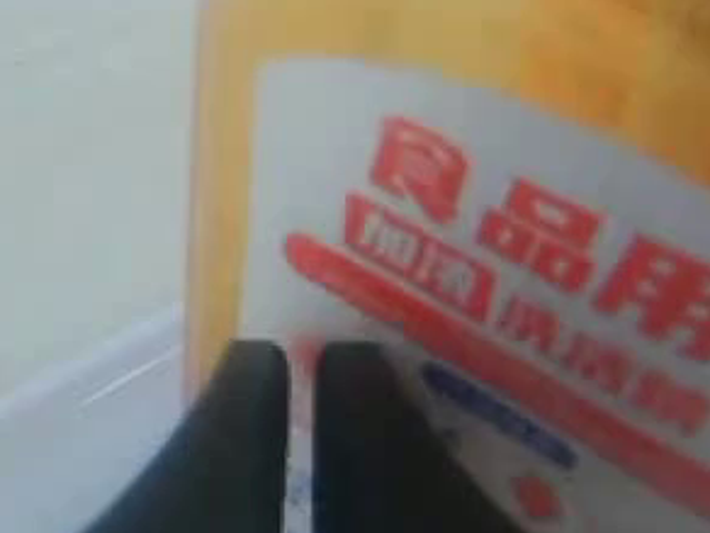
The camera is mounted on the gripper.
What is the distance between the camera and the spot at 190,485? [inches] The spot at 190,485 sits about 3.8 in away.
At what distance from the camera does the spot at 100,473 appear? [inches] That's 11.7 in.
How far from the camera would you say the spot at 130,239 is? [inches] It's about 14.1 in away.
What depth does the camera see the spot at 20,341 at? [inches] About 12.8 in.
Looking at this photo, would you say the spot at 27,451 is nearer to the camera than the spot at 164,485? No.
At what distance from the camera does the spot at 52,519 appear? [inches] 11.3 in or so.
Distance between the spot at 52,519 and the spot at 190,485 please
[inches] Straight line: 8.0 in.
